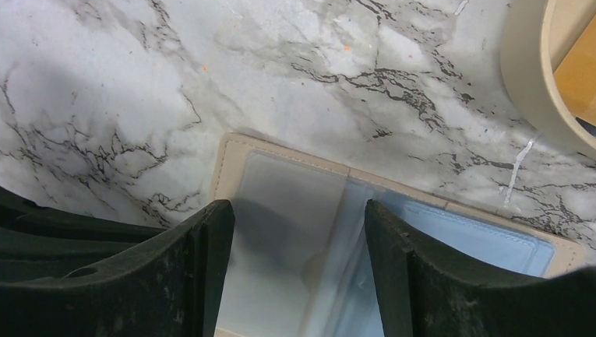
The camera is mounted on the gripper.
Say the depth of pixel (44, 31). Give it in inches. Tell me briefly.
Roughly 6.5 inches from the viewpoint.
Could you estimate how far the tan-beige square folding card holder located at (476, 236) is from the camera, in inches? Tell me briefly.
5.6 inches or so.
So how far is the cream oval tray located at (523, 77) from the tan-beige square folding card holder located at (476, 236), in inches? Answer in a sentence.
They're about 2.8 inches apart.
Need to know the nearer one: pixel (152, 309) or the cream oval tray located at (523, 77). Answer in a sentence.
I'd say pixel (152, 309).
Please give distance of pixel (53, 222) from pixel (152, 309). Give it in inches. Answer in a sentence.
That's roughly 3.7 inches.
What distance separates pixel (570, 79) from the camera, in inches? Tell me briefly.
Somewhere near 4.5 inches.
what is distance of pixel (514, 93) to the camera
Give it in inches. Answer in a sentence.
It's about 4.5 inches away.
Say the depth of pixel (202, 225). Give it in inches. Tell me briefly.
Looks like 4.4 inches.
